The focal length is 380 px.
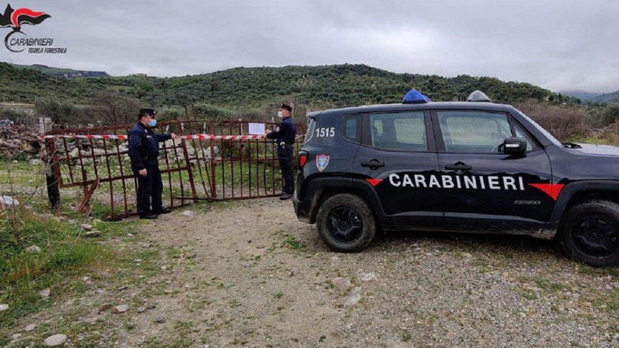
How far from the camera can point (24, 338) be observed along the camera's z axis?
9.75 feet

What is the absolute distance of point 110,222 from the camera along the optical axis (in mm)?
6469

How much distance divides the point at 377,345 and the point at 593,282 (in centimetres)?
222

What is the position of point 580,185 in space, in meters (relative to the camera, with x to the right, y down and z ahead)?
(2.61, 0.11, 3.67)

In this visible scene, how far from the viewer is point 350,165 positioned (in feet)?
14.4

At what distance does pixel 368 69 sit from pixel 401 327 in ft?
148

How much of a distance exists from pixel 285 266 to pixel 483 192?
7.51 ft

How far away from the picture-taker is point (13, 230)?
185 inches

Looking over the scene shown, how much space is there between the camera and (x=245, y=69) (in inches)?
1994

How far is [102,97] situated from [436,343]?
93.3 ft

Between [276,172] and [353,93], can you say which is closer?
[276,172]

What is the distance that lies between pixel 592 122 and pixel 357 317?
66.5 ft

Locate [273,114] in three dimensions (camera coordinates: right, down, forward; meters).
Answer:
(-1.87, -3.10, 19.77)

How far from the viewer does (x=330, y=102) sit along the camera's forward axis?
97.7ft

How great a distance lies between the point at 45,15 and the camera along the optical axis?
528 inches

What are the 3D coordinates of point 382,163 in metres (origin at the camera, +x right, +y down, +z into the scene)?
(0.81, -0.11, 4.26)

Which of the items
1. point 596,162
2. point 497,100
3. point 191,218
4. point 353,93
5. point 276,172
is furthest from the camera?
point 353,93

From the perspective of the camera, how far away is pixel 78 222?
610 cm

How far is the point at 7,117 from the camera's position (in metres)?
21.3

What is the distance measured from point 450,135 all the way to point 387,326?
2.18 metres

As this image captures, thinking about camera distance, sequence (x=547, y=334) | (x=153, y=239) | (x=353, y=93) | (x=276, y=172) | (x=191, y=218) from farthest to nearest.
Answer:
(x=353, y=93) → (x=276, y=172) → (x=191, y=218) → (x=153, y=239) → (x=547, y=334)

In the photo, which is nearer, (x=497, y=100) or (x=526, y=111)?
(x=526, y=111)

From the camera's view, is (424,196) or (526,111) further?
(526,111)
